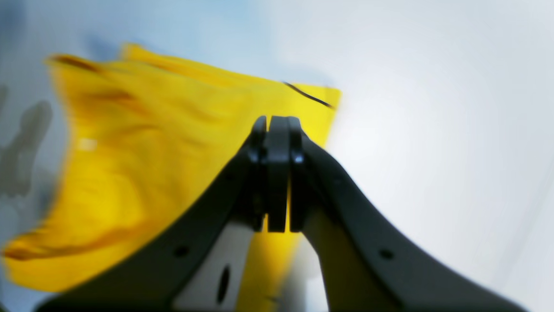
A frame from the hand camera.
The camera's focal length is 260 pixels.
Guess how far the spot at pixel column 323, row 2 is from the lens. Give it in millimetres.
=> approx. 248 mm
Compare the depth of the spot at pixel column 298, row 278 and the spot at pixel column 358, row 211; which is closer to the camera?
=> the spot at pixel column 358, row 211
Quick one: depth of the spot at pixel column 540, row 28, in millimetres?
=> approx. 209 mm
